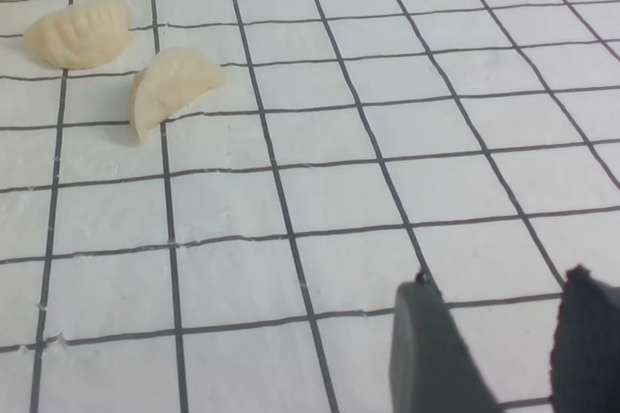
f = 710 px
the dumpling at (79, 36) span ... 5.3 centimeters
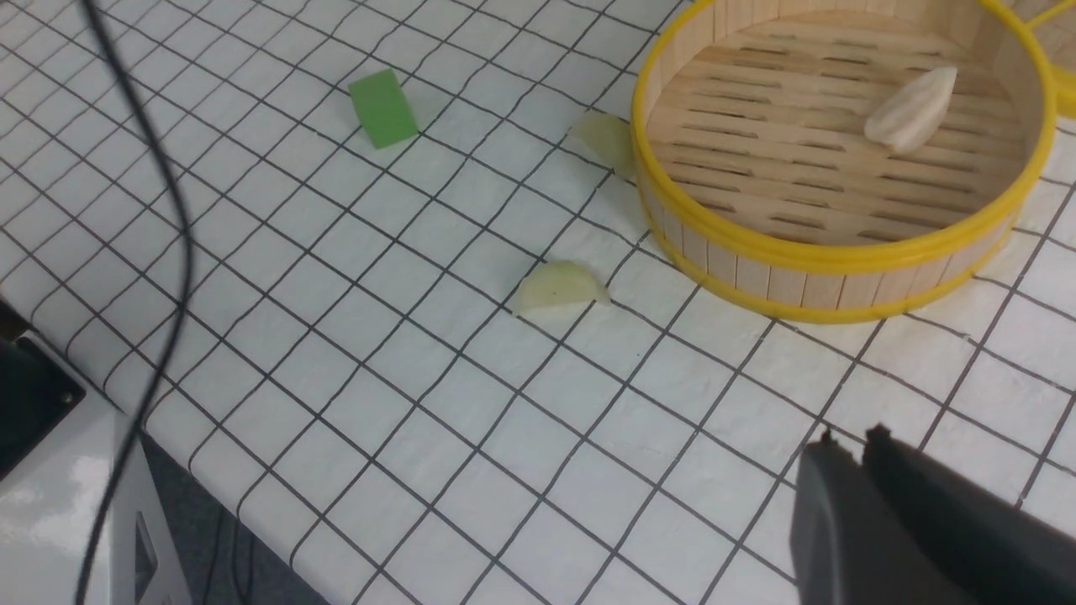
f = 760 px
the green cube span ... 5.1 centimeters
